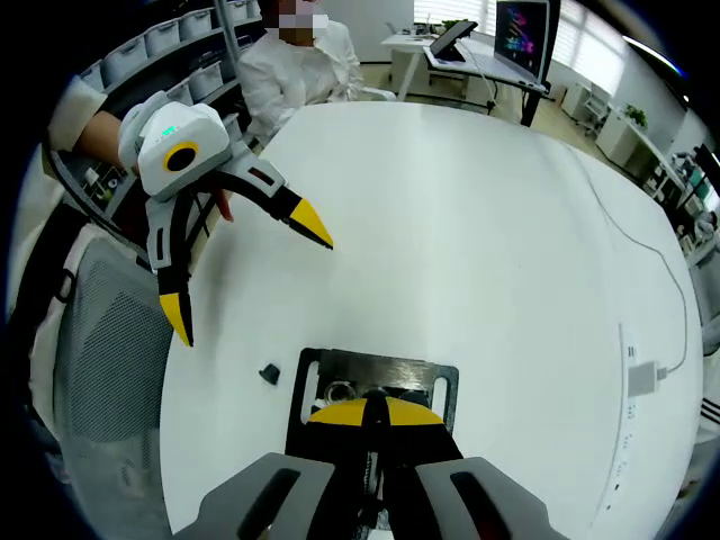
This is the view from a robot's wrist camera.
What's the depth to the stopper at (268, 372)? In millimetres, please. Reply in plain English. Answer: Measured from the camera, the stopper at (268, 372) is 184 millimetres away.
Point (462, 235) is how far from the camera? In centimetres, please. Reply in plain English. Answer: The depth of point (462, 235) is 24.5 centimetres.
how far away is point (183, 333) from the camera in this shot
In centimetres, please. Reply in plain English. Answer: From where the picture was taken, point (183, 333) is about 14.8 centimetres away.
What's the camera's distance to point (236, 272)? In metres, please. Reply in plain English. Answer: The distance from the camera to point (236, 272) is 0.241 metres.
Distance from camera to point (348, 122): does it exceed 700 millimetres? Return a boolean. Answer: false
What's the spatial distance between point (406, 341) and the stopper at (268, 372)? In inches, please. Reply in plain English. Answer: The estimated distance from the stopper at (268, 372) to point (406, 341) is 4.9 inches.
